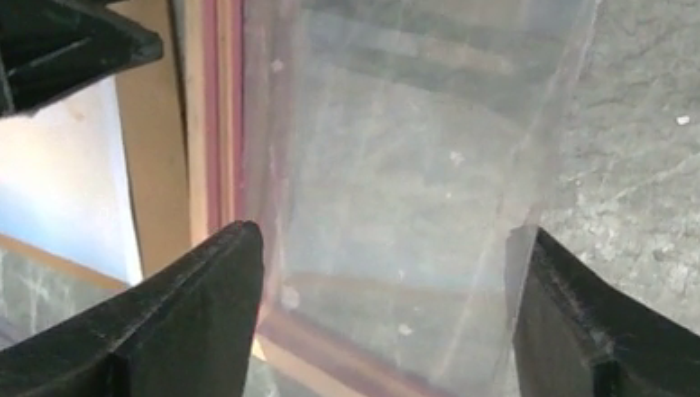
Operator: depth of pixel (91, 62)
Use inches. A rough figure will do.
Robot: 15
Operator: What is the distance between the camera and pixel (650, 18) in inches? A rough figure will do.
Robot: 10
Operator: Say how far pixel (632, 253) is from pixel (91, 62). Use inches. A rough figure will do.
Robot: 10
Operator: Along the viewing direction, how far away is pixel (89, 175) in inches? A rough figure will do.
Robot: 21
Operator: need distance pixel (58, 40) to pixel (401, 336)
Use inches. A rough figure will do.
Robot: 8
Operator: What distance is pixel (632, 253) from the camera at in inches? A rough figure will do.
Robot: 11
